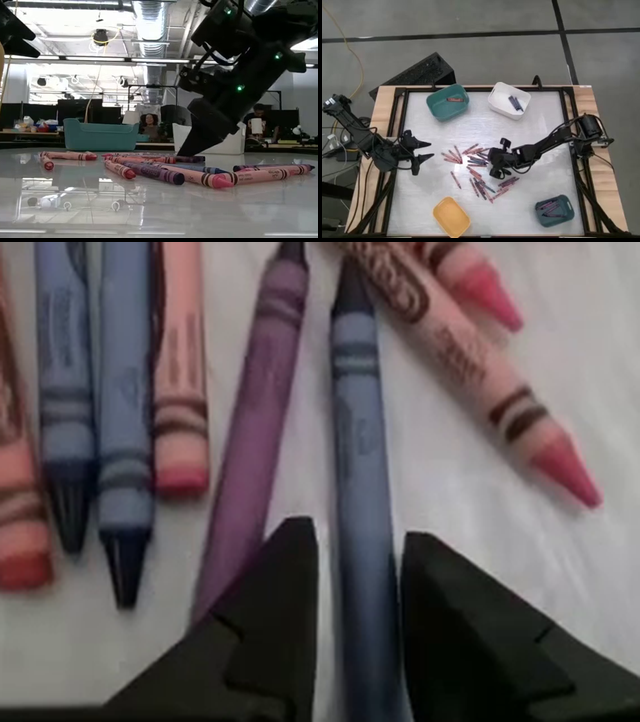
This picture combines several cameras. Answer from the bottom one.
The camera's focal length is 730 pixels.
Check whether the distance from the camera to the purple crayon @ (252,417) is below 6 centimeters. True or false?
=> false
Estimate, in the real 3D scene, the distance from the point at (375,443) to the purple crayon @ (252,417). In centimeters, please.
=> 2.0
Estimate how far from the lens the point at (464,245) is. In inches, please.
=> 5.0
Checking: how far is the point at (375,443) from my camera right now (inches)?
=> 4.5
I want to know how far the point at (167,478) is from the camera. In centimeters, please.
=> 10.8
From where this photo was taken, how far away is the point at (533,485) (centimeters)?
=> 12.2
